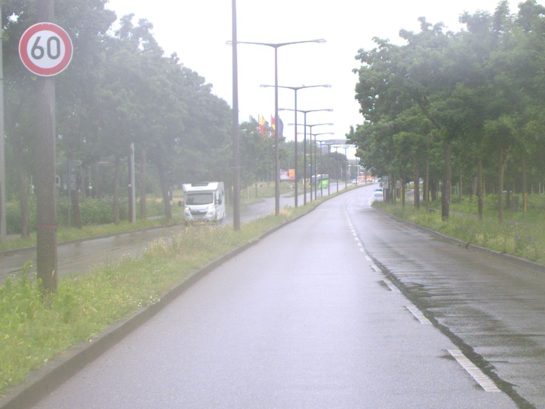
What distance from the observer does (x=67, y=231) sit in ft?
196

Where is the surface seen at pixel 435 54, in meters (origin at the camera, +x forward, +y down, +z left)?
(58.42, -5.85, -6.44)

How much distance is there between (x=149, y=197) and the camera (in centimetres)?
1673

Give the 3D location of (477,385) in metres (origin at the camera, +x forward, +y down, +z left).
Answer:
(11.59, 1.41, -1.60)

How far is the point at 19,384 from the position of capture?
33.6ft

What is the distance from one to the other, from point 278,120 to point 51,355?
5.29 m

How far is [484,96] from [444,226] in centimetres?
1509

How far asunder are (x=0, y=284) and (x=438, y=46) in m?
52.3

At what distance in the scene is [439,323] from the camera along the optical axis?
1735 centimetres

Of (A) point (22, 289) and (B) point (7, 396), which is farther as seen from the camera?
(A) point (22, 289)

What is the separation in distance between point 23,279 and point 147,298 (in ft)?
7.41

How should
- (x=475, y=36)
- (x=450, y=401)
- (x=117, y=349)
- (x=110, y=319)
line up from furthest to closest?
(x=475, y=36) → (x=110, y=319) → (x=117, y=349) → (x=450, y=401)

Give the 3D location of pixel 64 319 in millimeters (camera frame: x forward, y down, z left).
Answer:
(14510, 1112, 2024)

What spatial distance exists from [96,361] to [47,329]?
30.6 inches

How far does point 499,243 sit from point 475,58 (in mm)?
10551

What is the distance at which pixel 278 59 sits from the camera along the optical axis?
16736 millimetres

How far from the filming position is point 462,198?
69.5m

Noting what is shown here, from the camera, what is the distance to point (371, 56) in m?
70.0

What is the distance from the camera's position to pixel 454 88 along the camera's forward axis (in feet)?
190

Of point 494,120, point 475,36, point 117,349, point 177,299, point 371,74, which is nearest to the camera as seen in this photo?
point 117,349

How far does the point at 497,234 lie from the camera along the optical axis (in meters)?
43.4

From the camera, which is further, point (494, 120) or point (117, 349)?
point (494, 120)

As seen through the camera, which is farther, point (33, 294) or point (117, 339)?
point (33, 294)
